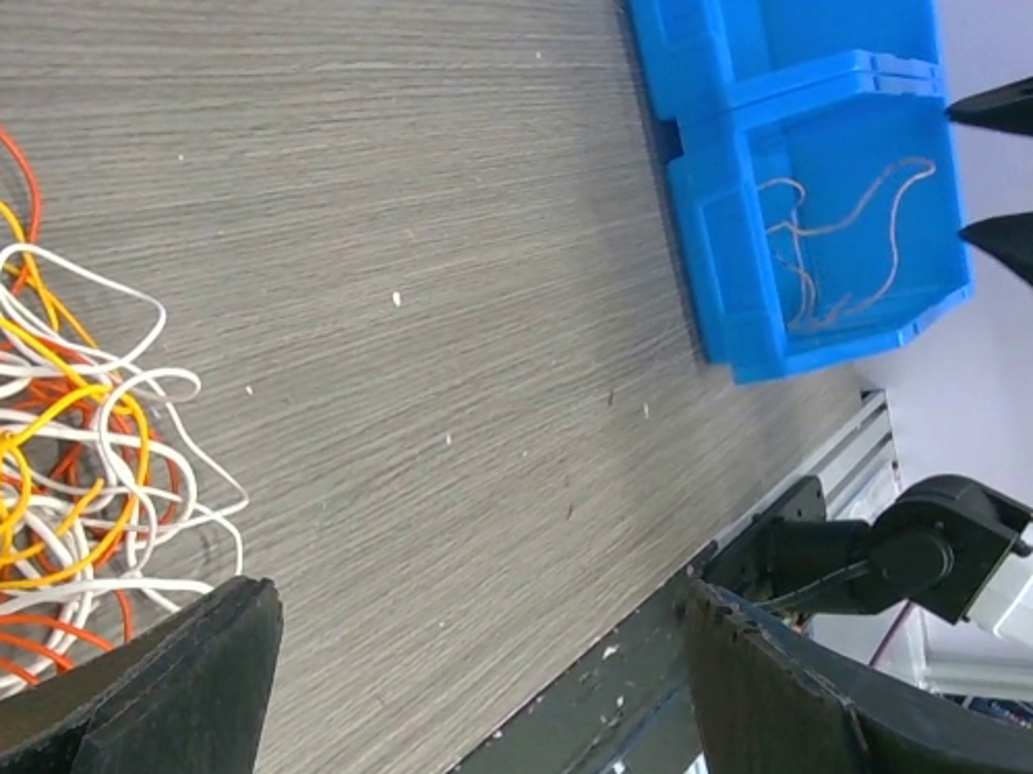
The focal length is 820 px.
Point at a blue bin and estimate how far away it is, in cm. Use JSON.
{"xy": [829, 137], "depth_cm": 61.0}
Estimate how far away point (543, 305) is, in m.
0.399
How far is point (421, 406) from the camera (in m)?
0.337
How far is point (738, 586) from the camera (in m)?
0.514
